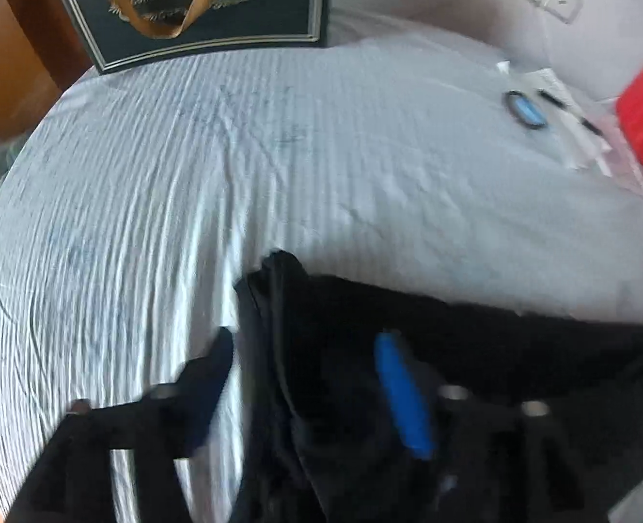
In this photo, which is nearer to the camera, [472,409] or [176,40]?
[472,409]

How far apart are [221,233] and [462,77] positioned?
31.0 centimetres

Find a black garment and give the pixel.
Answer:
[524, 356]

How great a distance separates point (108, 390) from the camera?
150 millimetres

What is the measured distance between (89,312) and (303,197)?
0.588 ft

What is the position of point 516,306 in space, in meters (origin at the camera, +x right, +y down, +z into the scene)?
(0.154, 0.036, 0.194)

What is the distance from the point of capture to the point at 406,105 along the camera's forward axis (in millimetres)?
236

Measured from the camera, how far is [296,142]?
0.698 feet

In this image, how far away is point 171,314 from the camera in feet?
0.56

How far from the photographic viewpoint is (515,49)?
0.38m

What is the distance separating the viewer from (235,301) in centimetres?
17.7

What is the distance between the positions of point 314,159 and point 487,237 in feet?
0.48

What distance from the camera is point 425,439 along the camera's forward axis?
0.07 m

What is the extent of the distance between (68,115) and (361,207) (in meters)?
0.33

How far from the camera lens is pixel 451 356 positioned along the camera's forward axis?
0.16 meters

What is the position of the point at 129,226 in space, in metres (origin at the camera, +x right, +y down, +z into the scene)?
(-0.140, -0.025, 0.183)

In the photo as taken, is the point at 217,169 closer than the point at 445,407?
No

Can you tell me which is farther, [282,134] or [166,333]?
[282,134]
